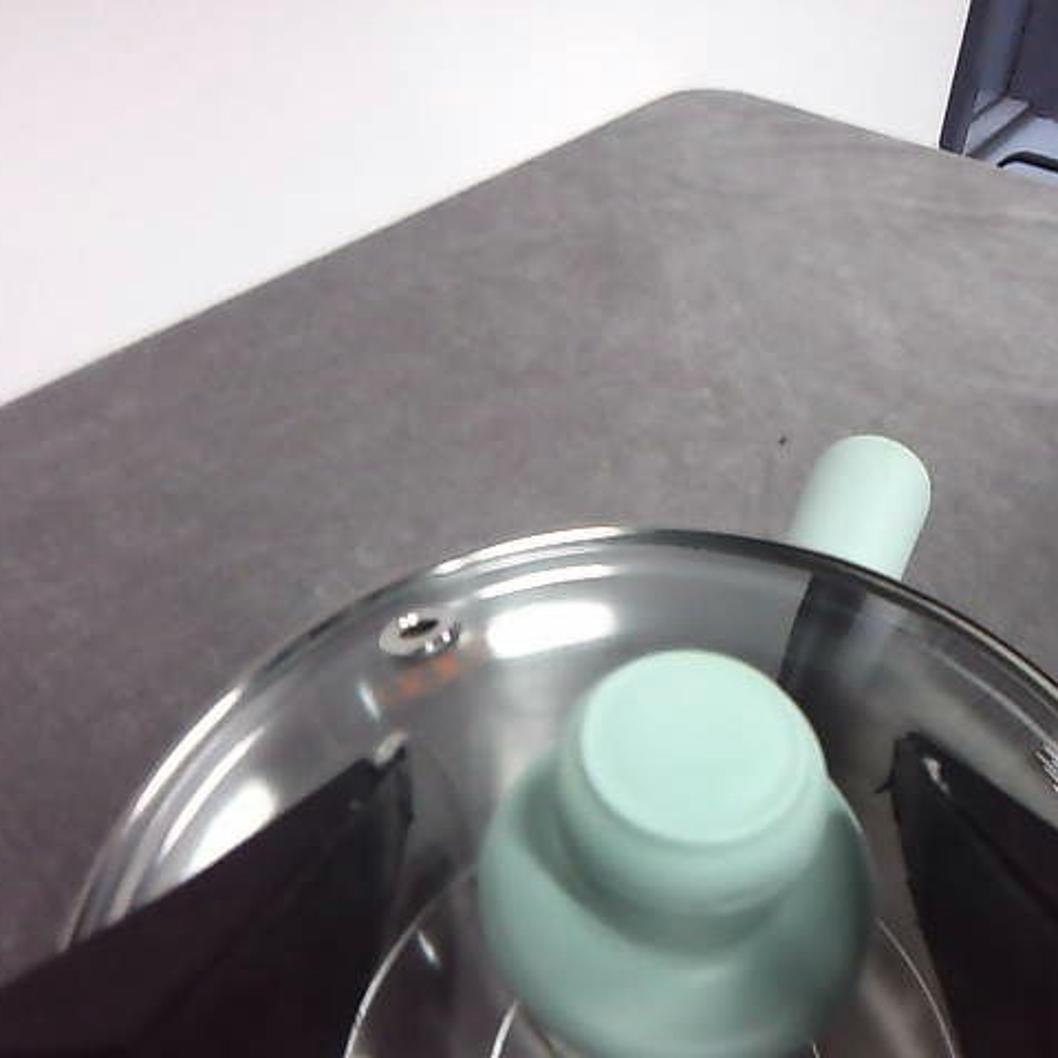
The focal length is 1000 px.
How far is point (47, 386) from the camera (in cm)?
46.7
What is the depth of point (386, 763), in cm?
11.4
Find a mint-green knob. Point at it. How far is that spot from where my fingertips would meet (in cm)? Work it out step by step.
Where the fingertips would meet: pixel (661, 770), depth ~ 12.3 cm
Mint-green knob: pixel (677, 887), depth ~ 10.6 cm
Ahead = object depth - fingertip depth = 10.6 - 12.3 = -1.7 cm
Right of the fingertips ~ 0.2 cm
Down from the fingertips ~ 0.8 cm
Straight-line distance = sqrt(ahead**2 + right**2 + down**2) = sqrt((-1.7)**2 + 0.2**2 + 0.8**2) = 1.9 cm
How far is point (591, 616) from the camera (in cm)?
18.0
